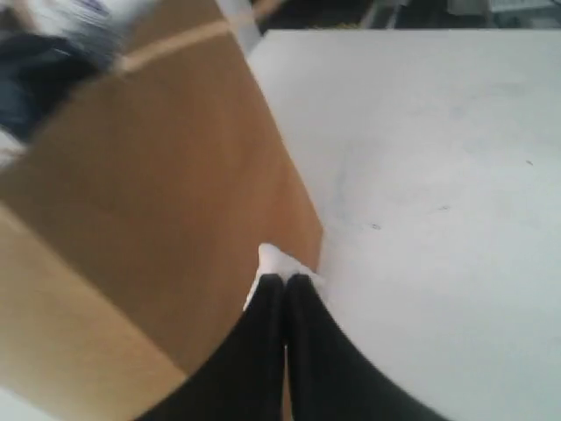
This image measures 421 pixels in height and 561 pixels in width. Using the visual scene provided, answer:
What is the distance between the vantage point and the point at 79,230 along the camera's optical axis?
0.143m

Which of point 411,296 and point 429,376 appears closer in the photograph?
point 429,376

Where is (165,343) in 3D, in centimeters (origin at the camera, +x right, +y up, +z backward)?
(-4.7, -6.2, -17.7)

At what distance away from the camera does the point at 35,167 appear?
13.1 centimetres

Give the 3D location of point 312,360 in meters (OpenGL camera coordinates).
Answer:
(0.006, -0.030, -0.076)

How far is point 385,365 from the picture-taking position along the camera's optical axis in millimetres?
327

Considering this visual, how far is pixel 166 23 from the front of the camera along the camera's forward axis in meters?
0.198

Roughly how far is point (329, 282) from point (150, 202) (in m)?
0.245

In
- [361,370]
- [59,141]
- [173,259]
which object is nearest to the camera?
[361,370]

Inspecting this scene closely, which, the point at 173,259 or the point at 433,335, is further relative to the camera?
the point at 433,335

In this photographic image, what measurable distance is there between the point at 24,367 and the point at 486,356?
0.955ft

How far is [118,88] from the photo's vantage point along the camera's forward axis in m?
0.166

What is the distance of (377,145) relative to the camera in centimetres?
50.3

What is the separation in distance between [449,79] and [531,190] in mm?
208

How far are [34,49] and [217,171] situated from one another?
0.098m

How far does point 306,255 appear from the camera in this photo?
0.370m

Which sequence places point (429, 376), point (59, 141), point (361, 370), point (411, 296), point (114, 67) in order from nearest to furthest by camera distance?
1. point (361, 370)
2. point (59, 141)
3. point (114, 67)
4. point (429, 376)
5. point (411, 296)

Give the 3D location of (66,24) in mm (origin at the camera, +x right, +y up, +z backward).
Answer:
(-96, 75, -196)

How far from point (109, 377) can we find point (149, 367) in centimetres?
2.6

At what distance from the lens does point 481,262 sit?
36.5 cm

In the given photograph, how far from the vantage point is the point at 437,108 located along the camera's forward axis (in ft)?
1.698

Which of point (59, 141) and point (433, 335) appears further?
point (433, 335)

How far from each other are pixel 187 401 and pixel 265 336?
0.024 metres
